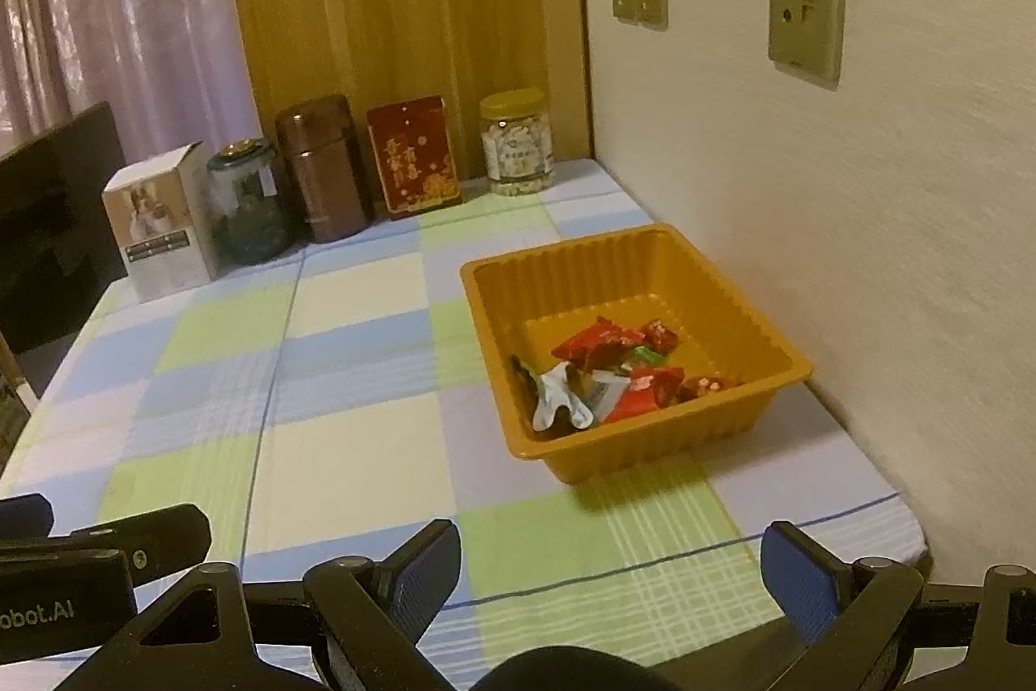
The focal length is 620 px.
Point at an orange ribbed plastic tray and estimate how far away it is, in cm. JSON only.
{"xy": [532, 298], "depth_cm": 58.7}
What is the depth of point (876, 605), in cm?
7.8
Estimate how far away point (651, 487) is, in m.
0.42
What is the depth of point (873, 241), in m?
0.38
